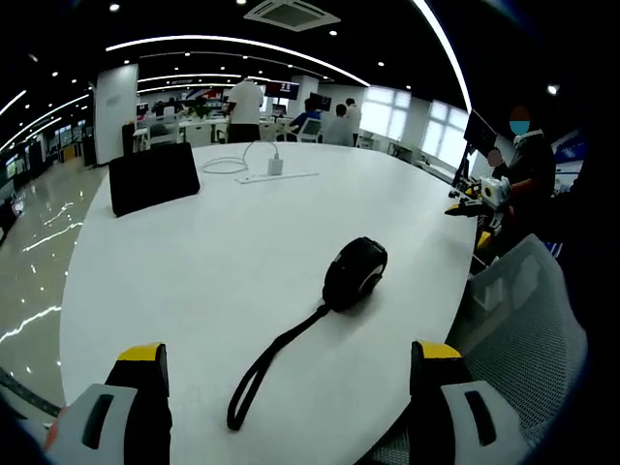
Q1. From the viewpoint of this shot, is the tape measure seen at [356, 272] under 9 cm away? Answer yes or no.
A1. no

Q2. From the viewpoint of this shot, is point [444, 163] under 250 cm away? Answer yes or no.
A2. no

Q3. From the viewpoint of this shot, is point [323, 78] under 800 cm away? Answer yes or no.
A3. yes

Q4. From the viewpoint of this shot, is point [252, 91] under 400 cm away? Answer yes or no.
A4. yes

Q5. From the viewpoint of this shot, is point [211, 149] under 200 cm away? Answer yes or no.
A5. yes

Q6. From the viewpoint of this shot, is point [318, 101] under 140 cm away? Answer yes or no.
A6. no

